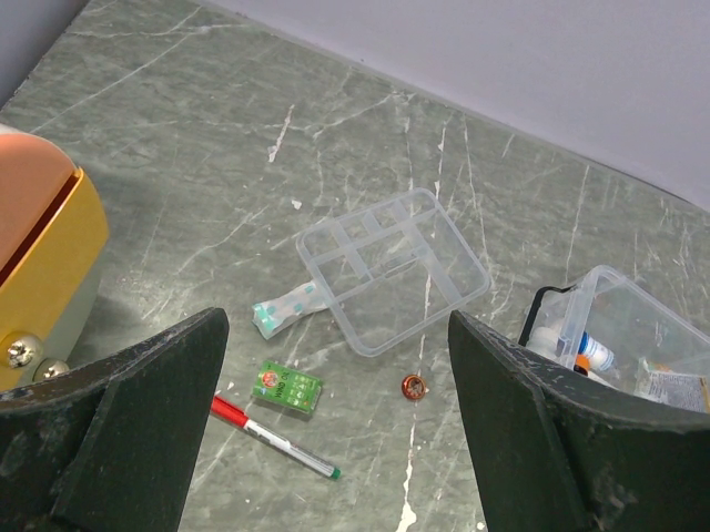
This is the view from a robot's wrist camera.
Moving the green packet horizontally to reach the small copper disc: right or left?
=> right
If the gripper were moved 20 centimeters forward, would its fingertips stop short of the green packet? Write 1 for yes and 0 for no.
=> 0
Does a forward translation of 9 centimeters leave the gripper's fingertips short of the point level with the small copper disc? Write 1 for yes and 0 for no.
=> 1
